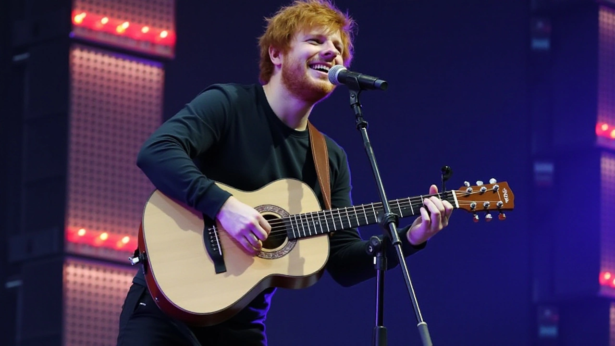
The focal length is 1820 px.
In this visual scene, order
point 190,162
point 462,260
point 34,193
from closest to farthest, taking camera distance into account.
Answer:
1. point 190,162
2. point 34,193
3. point 462,260

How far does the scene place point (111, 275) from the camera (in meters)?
9.22

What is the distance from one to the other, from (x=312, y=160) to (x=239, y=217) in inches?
35.2

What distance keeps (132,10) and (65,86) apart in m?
0.69

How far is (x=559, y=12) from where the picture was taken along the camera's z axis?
1173 centimetres

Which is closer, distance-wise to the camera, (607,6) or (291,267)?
(291,267)

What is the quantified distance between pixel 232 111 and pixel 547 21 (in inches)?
211

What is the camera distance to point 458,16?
38.4 feet

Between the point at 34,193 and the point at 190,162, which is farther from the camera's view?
the point at 34,193

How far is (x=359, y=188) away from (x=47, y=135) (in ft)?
8.02

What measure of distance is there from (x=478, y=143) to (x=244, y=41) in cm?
160

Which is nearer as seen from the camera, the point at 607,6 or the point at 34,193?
the point at 34,193

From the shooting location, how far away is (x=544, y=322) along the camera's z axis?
10961 millimetres

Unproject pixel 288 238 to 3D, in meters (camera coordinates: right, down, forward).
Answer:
(-0.07, 0.23, 6.47)

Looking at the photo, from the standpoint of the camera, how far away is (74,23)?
929 cm

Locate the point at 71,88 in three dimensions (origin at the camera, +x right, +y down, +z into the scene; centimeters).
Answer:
(-119, -43, 923)

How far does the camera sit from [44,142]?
9328 millimetres

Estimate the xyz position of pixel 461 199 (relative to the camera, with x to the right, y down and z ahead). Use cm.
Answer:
(55, 9, 647)

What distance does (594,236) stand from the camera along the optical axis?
1102 centimetres

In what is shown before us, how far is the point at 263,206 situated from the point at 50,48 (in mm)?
3181

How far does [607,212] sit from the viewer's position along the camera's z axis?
440 inches

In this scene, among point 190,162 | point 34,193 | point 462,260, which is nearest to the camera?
point 190,162

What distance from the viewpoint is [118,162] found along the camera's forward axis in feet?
31.0
